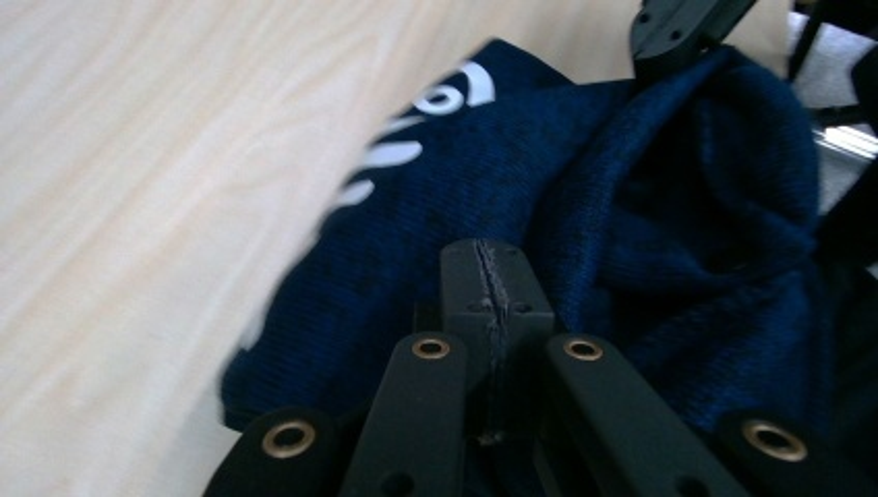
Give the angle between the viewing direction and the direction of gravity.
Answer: Approximately 26 deg.
